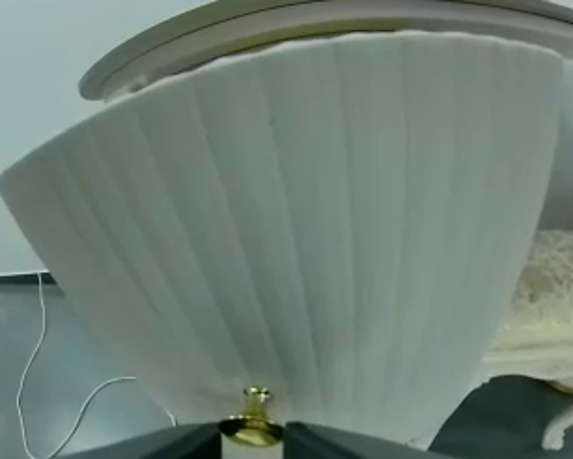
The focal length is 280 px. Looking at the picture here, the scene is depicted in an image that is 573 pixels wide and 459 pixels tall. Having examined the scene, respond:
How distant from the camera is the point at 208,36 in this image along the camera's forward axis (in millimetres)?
193

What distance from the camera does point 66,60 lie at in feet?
2.59

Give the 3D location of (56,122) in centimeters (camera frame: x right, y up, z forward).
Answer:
(-89.2, 47.6, 91.0)

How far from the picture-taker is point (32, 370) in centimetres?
80.2

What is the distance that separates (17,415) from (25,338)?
0.48 metres

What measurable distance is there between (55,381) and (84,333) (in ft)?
0.82

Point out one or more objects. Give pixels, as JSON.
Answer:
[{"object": "small brass knob", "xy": [252, 415]}]

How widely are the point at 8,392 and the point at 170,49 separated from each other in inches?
55.15

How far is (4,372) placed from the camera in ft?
2.59

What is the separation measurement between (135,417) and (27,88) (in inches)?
52.65

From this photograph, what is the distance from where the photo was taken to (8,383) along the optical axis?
738 millimetres

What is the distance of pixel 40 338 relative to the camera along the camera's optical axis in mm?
959

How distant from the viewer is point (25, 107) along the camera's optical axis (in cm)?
88.6

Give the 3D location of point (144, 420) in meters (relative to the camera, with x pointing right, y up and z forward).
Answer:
(-0.408, -0.549, 0.631)

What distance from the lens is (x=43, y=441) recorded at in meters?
0.55
